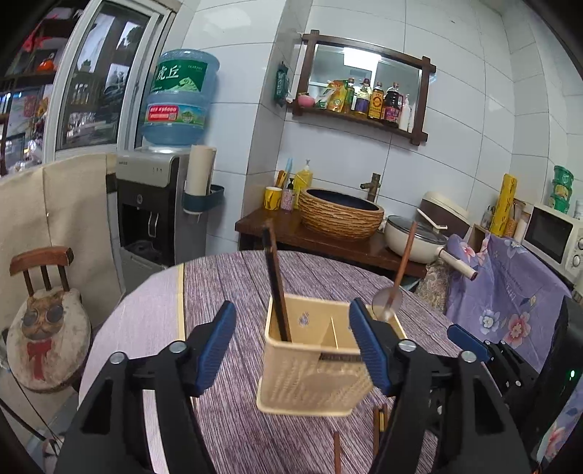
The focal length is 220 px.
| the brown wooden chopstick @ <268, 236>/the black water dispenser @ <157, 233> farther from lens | The black water dispenser |
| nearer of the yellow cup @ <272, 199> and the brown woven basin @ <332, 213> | The brown woven basin |
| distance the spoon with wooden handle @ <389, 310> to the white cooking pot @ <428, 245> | 65 centimetres |
